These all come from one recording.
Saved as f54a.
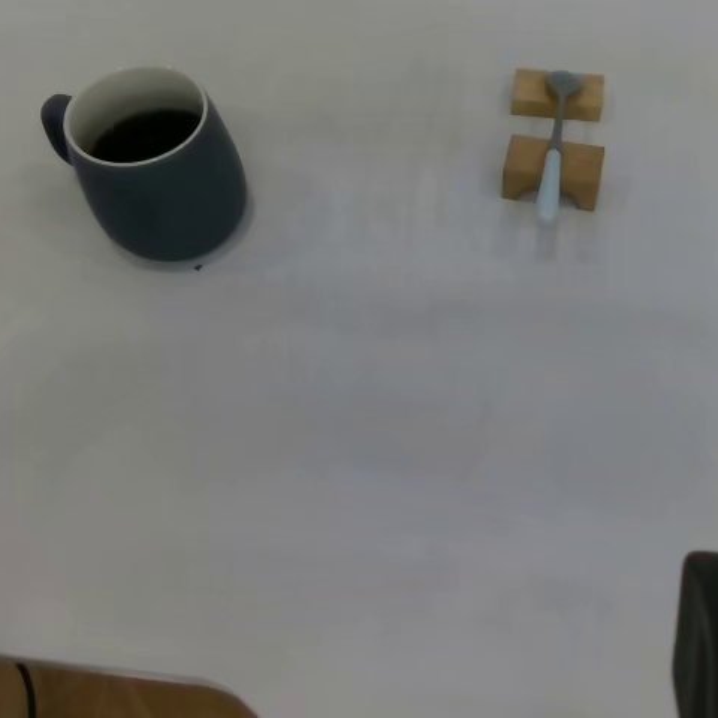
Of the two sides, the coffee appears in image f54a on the left.
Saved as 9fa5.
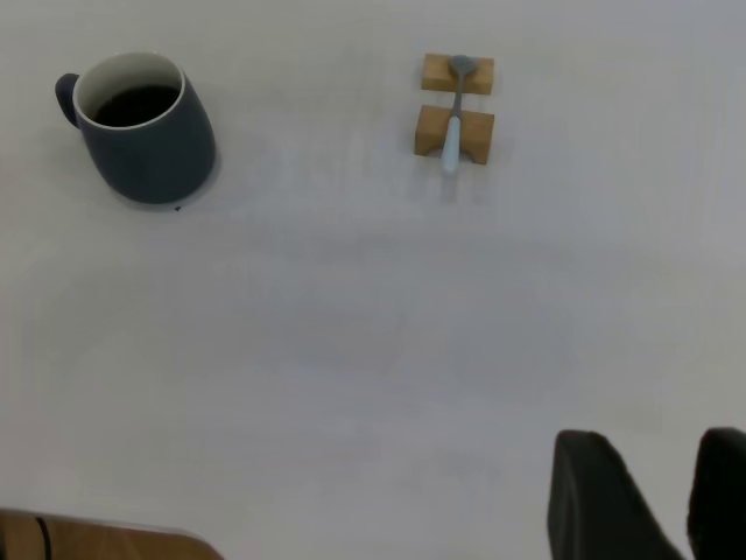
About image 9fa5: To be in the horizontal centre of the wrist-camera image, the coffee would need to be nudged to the right.
